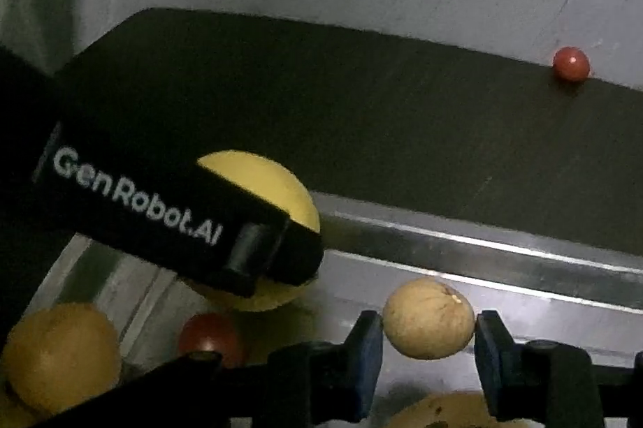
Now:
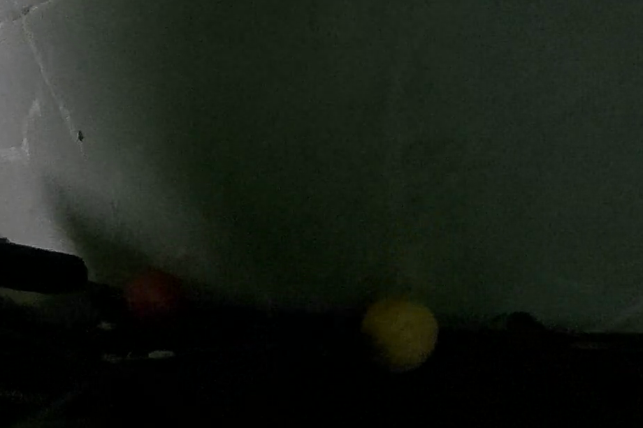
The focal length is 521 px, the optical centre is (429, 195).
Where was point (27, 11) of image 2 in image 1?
out of view
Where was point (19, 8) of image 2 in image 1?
out of view
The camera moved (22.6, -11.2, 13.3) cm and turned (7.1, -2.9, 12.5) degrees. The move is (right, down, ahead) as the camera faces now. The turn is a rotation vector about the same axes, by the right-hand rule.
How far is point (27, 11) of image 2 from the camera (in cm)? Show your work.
Same point in image 1: out of view, so can't triangulate
Depth ≈ 14.4 cm
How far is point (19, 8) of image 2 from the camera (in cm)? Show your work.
Same point in image 1: out of view, so can't triangulate
Depth ≈ 14.4 cm
